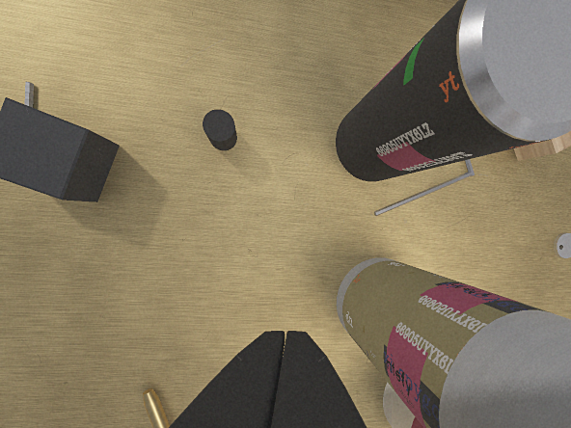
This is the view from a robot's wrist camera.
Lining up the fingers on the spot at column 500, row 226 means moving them 6.2 in to the right and 0.3 in up.
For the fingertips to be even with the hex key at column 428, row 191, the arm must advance 5.3 in.
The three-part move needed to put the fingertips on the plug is 3.6 in to the left, 3.8 in down and 2.6 in forward.
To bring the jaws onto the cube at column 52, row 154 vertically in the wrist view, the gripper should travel 2.4 in up.
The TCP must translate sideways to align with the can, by 2.2 in to the right.
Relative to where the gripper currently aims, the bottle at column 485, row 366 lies 2.4 in to the right and 0.0 in down.
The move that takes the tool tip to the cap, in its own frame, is 1.7 in to the left, 3.0 in up and 3.4 in forward.
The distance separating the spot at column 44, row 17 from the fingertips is 9.0 in.
